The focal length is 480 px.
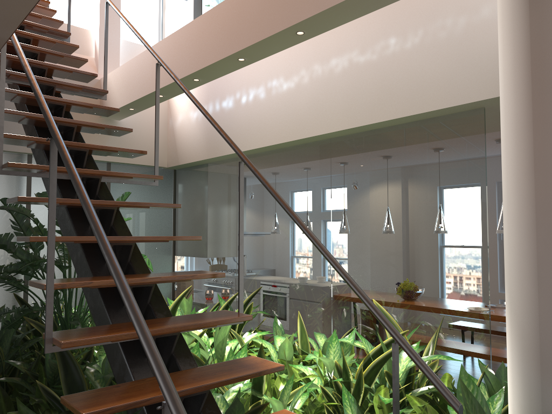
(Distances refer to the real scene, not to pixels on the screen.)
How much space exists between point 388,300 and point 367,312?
0.21m

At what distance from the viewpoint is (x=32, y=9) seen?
159cm

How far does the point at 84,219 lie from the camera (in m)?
2.27

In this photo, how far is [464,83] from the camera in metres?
2.73

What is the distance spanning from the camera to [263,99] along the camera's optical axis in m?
4.08

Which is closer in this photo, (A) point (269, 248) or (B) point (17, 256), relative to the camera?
(B) point (17, 256)

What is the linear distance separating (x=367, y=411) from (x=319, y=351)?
0.50m

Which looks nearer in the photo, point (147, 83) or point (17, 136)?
point (17, 136)

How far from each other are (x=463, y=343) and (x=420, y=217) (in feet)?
2.63

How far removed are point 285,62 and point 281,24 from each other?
3.67 feet

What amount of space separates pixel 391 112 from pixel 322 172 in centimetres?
83

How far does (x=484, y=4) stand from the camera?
8.71 feet

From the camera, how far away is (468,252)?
282 cm

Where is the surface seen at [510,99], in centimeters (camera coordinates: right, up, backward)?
(85, 39, -174)

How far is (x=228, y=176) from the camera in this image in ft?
15.3

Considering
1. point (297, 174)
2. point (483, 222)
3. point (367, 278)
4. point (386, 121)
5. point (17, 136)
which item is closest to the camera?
point (17, 136)

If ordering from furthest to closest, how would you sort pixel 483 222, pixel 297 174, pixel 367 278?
pixel 297 174 → pixel 367 278 → pixel 483 222

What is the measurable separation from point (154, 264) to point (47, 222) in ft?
3.95

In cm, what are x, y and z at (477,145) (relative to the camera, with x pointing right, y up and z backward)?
(118, 36, -281)

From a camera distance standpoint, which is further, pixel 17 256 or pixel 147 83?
pixel 147 83

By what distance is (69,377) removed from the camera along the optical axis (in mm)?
2165

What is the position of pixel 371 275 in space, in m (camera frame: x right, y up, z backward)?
(0.67, -0.48, -3.34)

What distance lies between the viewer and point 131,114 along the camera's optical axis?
4.71 m
